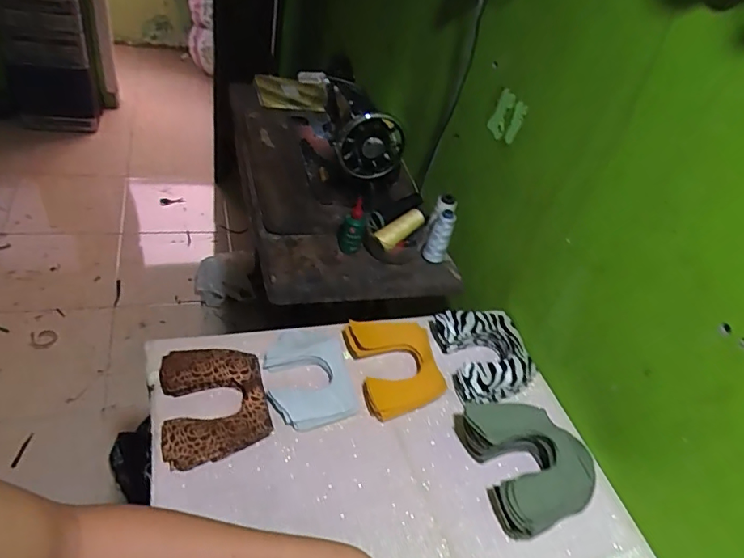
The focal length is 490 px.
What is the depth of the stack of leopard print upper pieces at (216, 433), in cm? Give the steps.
Edge pixels: (214, 348), (214, 462)
Real span ≈ 15.4 cm
Apparent span = 462 − 348 = 114 px
Depth = focal length × real span ÷ apparent span = 490 × 15.4 ÷ 114 = 66.2 cm
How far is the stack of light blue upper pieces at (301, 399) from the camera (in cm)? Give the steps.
Edge pixels: (290, 330), (320, 426)
Real span ≈ 14.7 cm
Apparent span = √((320 − 290)² + (426 − 330)²) = 101 px
Depth = focal length × real span ÷ apparent span = 490 × 14.7 ÷ 101 = 71.3 cm
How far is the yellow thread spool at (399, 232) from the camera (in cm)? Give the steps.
Edge pixels: (379, 243), (424, 215)
Real span ≈ 10.3 cm
Apparent span = √((424 − 379)² + (243 − 215)²) = 53 px
Depth = focal length × real span ÷ apparent span = 490 × 10.3 ÷ 53 = 95.2 cm
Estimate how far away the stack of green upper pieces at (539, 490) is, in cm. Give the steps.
Edge pixels: (468, 403), (532, 537)
Real span ≈ 20.1 cm
Apparent span = √((532 − 468)² + (537 − 403)²) = 148 px
Depth = focal length × real span ÷ apparent span = 490 × 20.1 ÷ 148 = 66.5 cm
